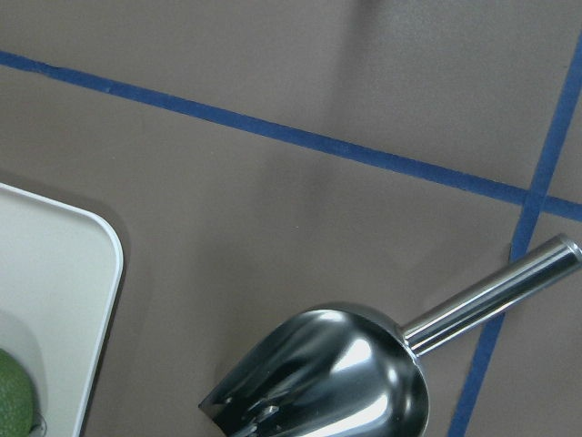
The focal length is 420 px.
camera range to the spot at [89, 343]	12 inches
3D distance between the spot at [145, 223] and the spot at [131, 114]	3 inches
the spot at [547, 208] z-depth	10 inches
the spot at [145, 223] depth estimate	11 inches
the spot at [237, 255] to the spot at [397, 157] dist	5 inches
